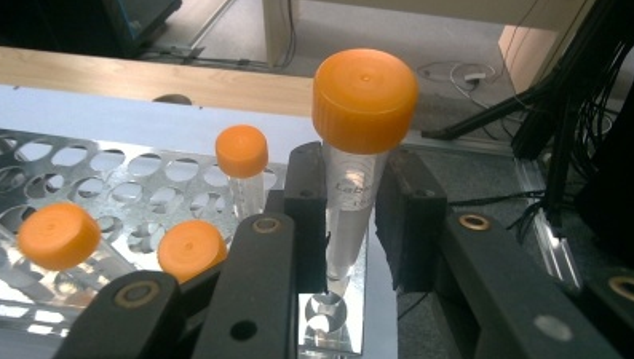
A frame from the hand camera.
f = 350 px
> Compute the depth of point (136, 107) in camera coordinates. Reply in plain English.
The distance between the lens and point (136, 107) is 35.8 centimetres.
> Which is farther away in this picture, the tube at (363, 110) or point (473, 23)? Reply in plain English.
From the camera's viewpoint, the farther of the tube at (363, 110) and point (473, 23) is point (473, 23).
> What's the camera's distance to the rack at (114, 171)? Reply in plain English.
From the viewpoint of this photo, the rack at (114, 171) is 20.3 centimetres away.
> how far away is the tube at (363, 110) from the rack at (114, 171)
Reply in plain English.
In the real scene, the rack at (114, 171) and the tube at (363, 110) are separated by 19.0 centimetres, point to point.
